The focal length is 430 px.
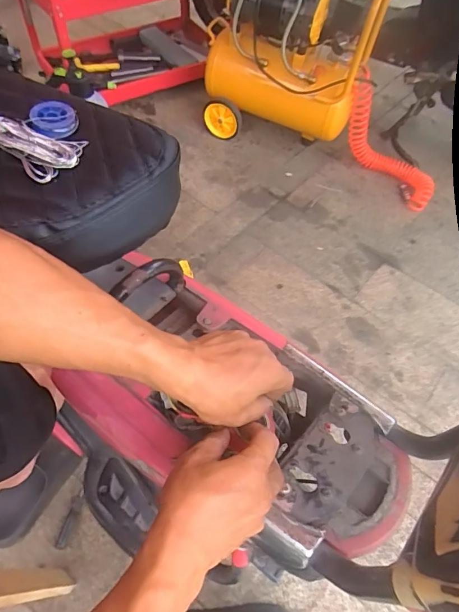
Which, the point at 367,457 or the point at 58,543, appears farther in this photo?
the point at 58,543

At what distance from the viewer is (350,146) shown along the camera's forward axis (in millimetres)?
1481

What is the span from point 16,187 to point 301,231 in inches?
42.26

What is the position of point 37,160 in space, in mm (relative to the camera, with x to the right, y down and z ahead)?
(-157, -119, 346)

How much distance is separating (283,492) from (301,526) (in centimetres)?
3.1

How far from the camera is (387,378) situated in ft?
3.527

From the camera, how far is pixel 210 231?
1317 millimetres

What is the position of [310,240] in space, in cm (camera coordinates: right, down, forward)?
(25.0, -20.2, 131.1)

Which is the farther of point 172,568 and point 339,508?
point 339,508

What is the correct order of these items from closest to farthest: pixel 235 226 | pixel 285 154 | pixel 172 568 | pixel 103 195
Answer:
1. pixel 172 568
2. pixel 103 195
3. pixel 235 226
4. pixel 285 154

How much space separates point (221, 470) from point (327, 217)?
3.828ft

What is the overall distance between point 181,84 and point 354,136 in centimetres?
67.2

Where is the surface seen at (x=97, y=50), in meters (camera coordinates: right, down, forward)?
(-0.516, -1.001, 1.646)

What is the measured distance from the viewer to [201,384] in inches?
13.20

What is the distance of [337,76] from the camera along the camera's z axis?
1.312 metres

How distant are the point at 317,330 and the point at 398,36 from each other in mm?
1036

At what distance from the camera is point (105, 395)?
46.6 centimetres

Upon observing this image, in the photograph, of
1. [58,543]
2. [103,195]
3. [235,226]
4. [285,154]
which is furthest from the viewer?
[285,154]

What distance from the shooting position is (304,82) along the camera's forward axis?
4.368ft

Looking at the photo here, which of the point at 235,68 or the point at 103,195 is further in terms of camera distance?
the point at 235,68

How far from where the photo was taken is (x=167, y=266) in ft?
1.594

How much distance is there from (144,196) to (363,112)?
48.64 inches

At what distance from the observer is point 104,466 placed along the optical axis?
618 mm
